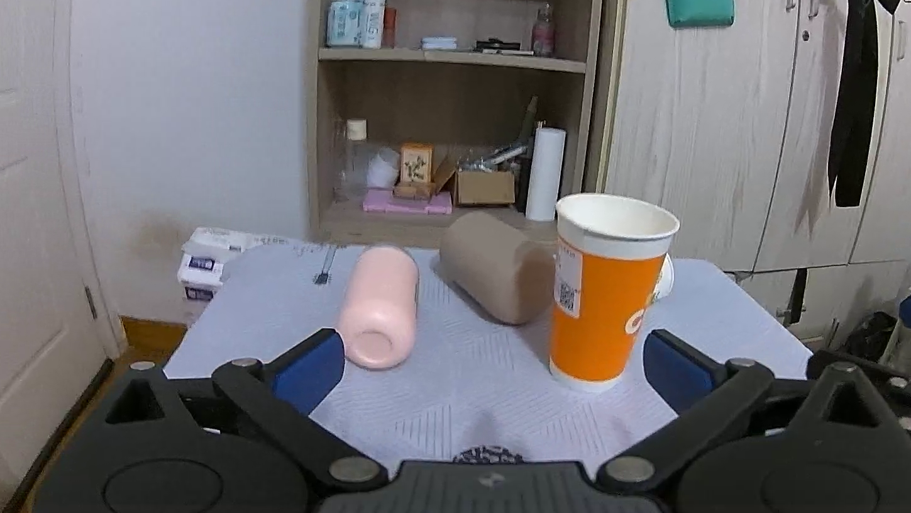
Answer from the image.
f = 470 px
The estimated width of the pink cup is 2.2 inches.
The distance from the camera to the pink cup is 12.5 inches.
